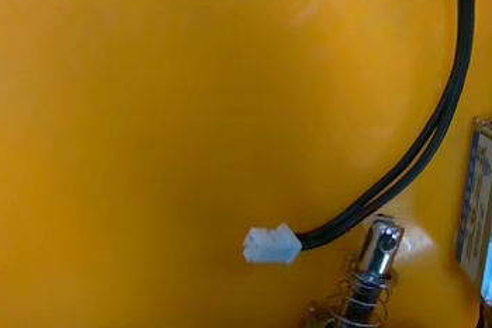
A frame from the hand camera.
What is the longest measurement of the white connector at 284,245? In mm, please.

11 millimetres

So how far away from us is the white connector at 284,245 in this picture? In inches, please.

3.9 inches

